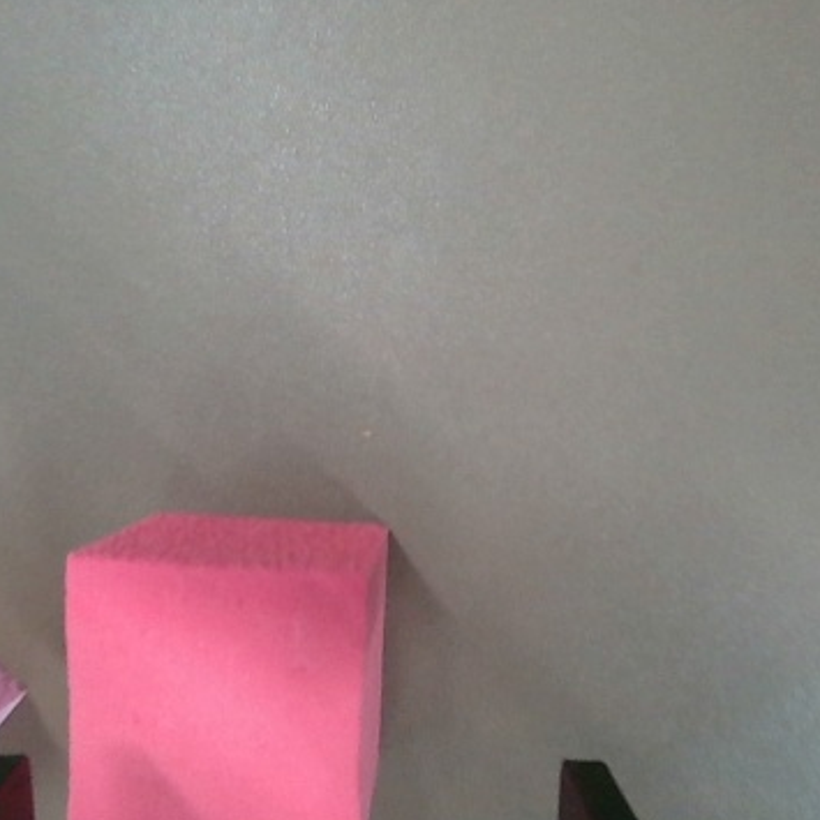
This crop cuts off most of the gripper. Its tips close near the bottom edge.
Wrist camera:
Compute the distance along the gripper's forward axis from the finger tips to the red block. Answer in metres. 0.011m.
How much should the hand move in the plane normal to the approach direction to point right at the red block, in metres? Left: 0.015m; up: 0.019m.
